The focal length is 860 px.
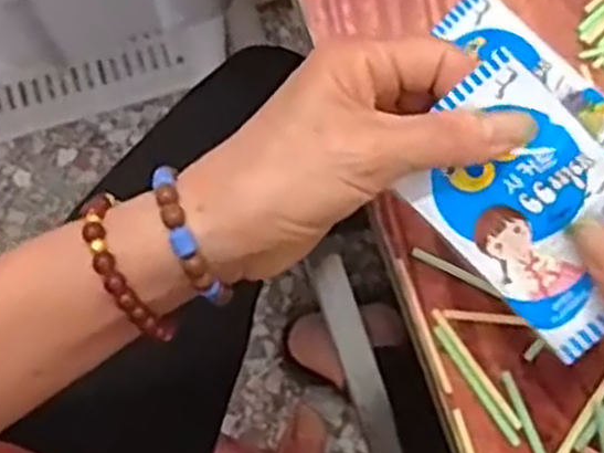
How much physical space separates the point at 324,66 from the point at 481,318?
15.7 centimetres

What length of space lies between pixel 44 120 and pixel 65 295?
814 millimetres

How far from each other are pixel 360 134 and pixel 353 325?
1.706 feet

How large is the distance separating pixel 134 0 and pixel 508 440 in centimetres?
36.2

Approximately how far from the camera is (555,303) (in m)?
0.331

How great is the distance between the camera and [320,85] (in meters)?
0.306

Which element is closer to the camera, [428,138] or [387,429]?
[428,138]

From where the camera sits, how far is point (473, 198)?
327mm

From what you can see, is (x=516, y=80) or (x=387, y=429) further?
(x=387, y=429)

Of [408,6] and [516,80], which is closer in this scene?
[516,80]

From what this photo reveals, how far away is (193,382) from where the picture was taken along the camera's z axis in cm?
56.2

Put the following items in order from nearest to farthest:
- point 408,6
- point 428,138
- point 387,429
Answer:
1. point 428,138
2. point 408,6
3. point 387,429

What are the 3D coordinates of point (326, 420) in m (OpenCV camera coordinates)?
(0.027, 0.217, 1.006)

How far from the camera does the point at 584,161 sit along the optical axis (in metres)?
0.305

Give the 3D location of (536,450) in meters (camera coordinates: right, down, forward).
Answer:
(0.104, 0.098, 0.399)

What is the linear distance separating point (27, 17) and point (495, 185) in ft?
1.111

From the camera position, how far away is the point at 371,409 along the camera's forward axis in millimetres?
790

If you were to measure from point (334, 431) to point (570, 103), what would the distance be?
669 millimetres

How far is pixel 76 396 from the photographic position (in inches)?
20.45

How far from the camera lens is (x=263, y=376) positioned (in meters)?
1.018

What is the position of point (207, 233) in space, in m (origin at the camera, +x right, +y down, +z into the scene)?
(-0.032, 0.002, 0.293)

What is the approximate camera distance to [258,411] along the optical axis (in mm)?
1010

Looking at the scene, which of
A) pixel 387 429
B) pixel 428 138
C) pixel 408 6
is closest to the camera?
pixel 428 138
